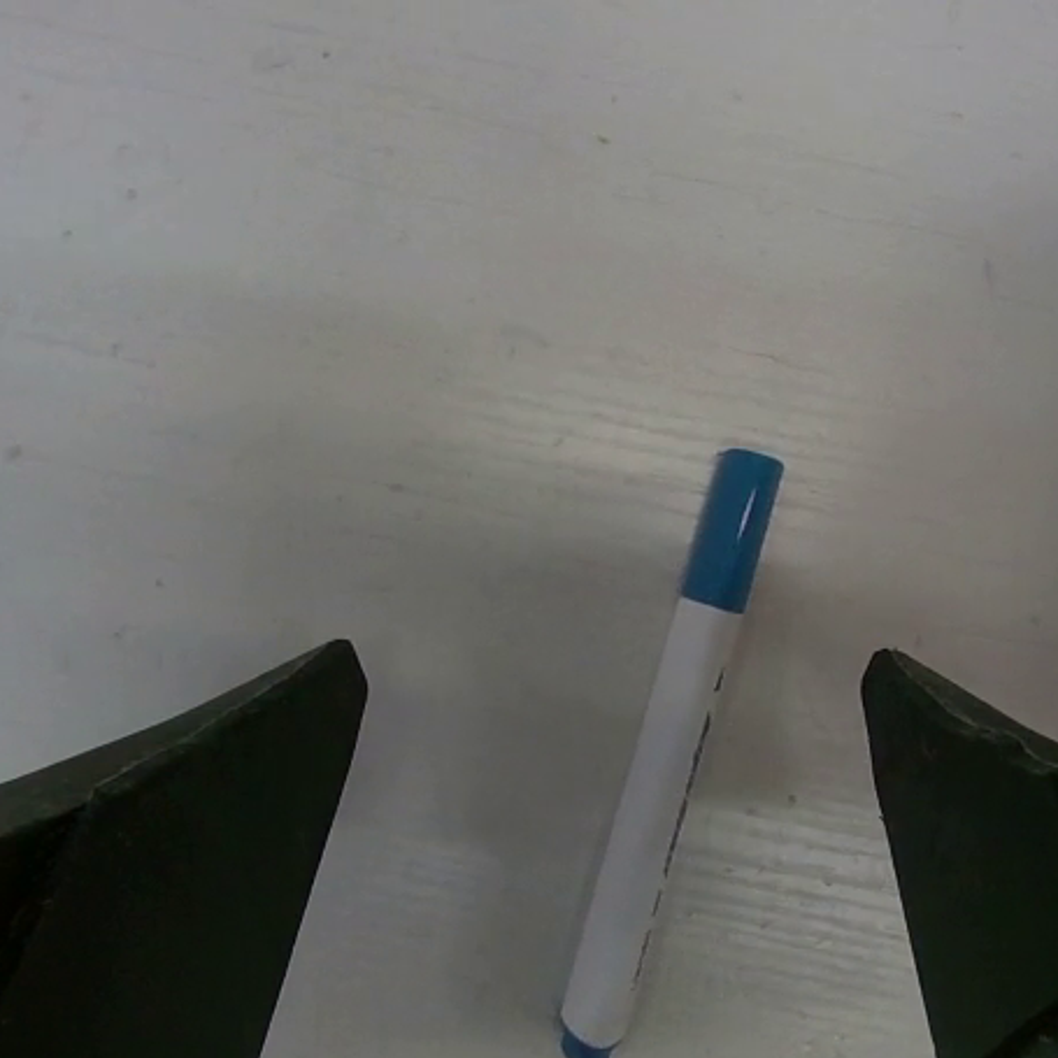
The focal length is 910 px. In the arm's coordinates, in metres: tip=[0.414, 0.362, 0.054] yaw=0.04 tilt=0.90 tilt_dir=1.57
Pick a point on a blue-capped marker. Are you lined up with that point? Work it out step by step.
Blue-capped marker: pixel (745, 487)
Spot straight below the gripper: (610, 658)
Gap right in the picture ≈ 0.025 m
Gap up in the picture ≈ 0.033 m
Picture right, in the arm's axes = (cos(yaw), sin(yaw)) = (cos(0.04), sin(0.04)) = (0.999, 0.040)
Picture up, in the arm's axes = (-sin(yaw), cos(yaw)) = (-0.040, 0.999)
Move = gap right × picture right + gap up × picture up = 0.025 × (0.999, 0.040) + 0.033 × (-0.040, 0.999) = (0.024, 0.034) m
New position = tip + move = (0.414, 0.362) + (0.024, 0.034) = (0.438, 0.396) m
Distance to move = √(0.024² + 0.034²) = 0.042 m
Lined up (within 0.02 m)? 0.042 ≥ 0.02, so no
